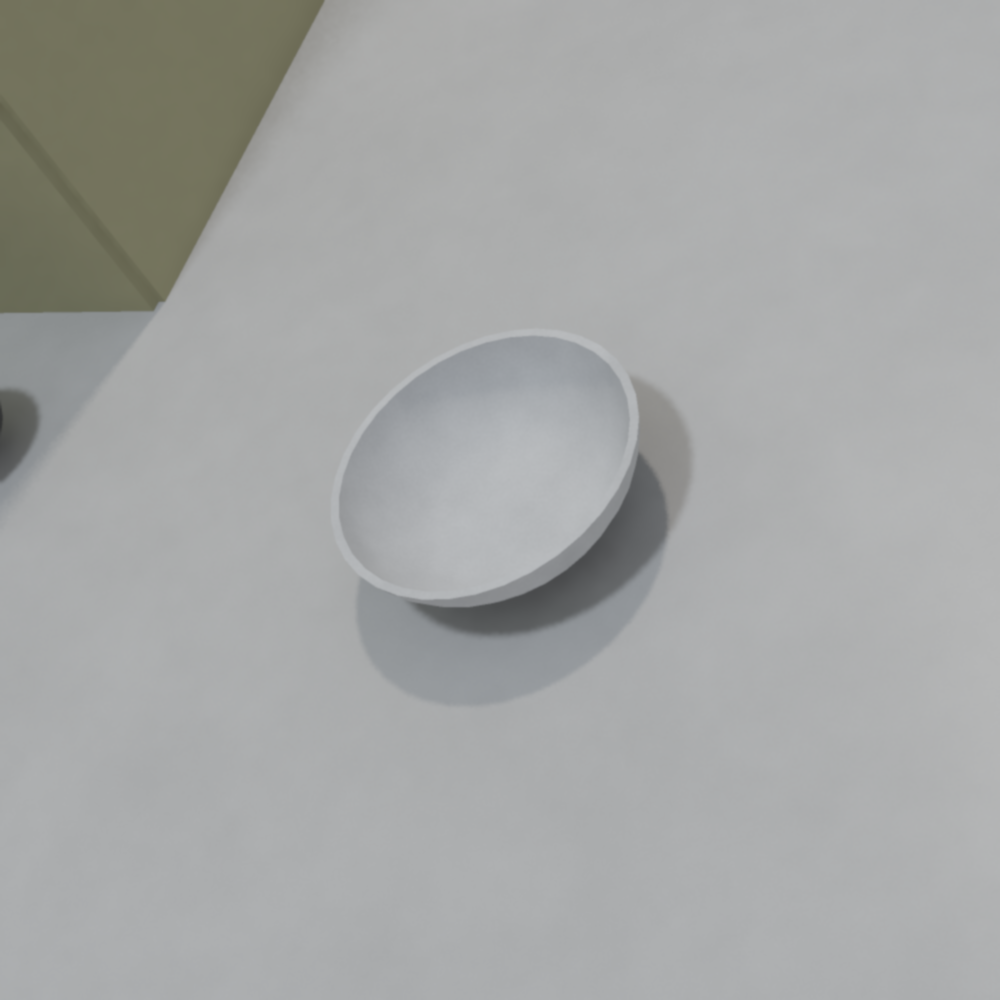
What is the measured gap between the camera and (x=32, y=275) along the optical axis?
2.922ft

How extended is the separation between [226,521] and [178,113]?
19.5cm

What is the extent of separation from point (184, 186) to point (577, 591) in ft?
0.961

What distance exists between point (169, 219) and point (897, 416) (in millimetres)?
338

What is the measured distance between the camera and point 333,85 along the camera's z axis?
925mm

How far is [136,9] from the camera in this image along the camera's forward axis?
86.1cm

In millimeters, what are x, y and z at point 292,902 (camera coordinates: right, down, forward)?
(-64, 124, 670)

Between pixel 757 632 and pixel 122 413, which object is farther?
pixel 122 413

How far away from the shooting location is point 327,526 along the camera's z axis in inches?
30.06

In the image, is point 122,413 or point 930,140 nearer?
point 930,140

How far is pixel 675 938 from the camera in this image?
60.6cm

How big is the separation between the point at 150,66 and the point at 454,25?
0.432ft

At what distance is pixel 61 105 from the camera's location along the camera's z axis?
82.7 cm

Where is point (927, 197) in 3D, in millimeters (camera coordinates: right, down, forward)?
(145, -103, 738)

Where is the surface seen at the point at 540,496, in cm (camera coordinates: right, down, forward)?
(1.4, -0.1, 72.4)

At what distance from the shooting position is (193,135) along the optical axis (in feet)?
2.931

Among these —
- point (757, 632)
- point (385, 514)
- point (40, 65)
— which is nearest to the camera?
point (757, 632)

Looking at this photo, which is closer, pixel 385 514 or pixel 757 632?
pixel 757 632

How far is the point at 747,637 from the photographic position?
25.90 inches

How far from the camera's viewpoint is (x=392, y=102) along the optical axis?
89.9cm

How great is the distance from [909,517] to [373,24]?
394mm

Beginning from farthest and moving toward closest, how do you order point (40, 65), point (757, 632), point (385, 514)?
point (40, 65) → point (385, 514) → point (757, 632)
